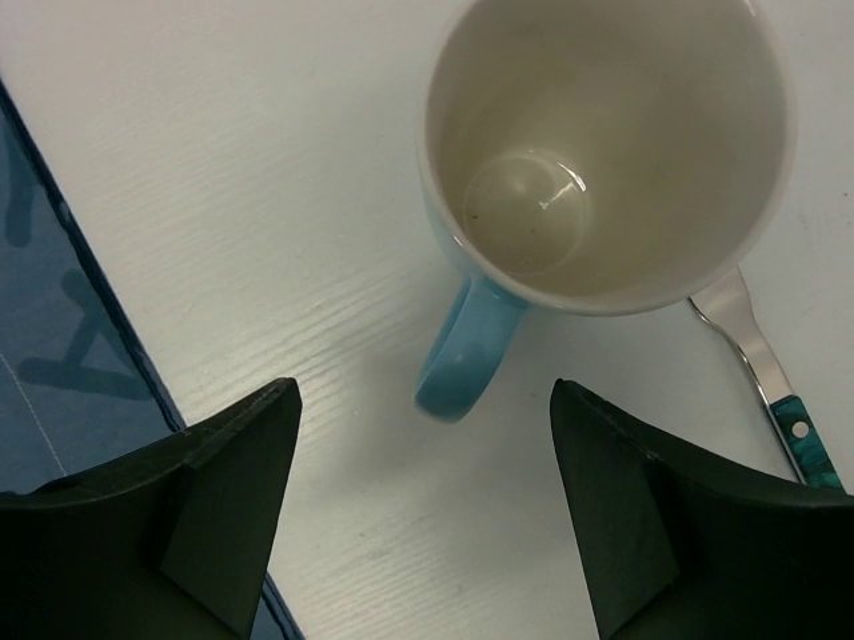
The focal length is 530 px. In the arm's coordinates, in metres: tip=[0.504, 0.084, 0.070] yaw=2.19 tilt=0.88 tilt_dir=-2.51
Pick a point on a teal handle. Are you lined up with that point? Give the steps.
Teal handle: at (802, 440)
Where the gripper would land if lowered straight down: (422, 391)
Error right in the image ≈ 0.147 m
Error up in the image ≈ -0.027 m
Image right, in the arm's axes = (cos(yaw), sin(yaw)) = (cos(2.19), sin(2.19)) = (-0.580, 0.814)
Image up, in the arm's axes = (-sin(yaw), cos(yaw)) = (-0.814, -0.580)
Move = error right · image right + error up · image up = 0.147 · (-0.580, 0.814) + (-0.027) · (-0.814, -0.580) = (-0.063, 0.135) m
Goal = tip + move = (0.504, 0.084) + (-0.063, 0.135) = (0.441, 0.219) m
Distance to move = √((-0.063)² + 0.135²) = 0.149 m
Lined up (within 0.02 m)? 0.149 ≥ 0.02, so no
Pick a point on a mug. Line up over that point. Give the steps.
Mug: at (597, 190)
Where the gripper would land if lowered straight down: (422, 391)
Error right in the image ≈ 0.066 m
Error up in the image ≈ 0.070 m
Image right, in the arm's axes = (cos(yaw), sin(yaw)) = (cos(2.19), sin(2.19)) = (-0.580, 0.814)
Image up, in the arm's axes = (-sin(yaw), cos(yaw)) = (-0.814, -0.580)
Move = error right · image right + error up · image up = 0.066 · (-0.580, 0.814) + 0.070 · (-0.814, -0.580) = (-0.095, 0.013) m
Goal = tip + move = (0.504, 0.084) + (-0.095, 0.013) = (0.409, 0.097) m
Distance to move = √((-0.095)² + 0.013²) = 0.096 m
Lined up before moving (within 0.02 m)? 0.096 ≥ 0.02, so no
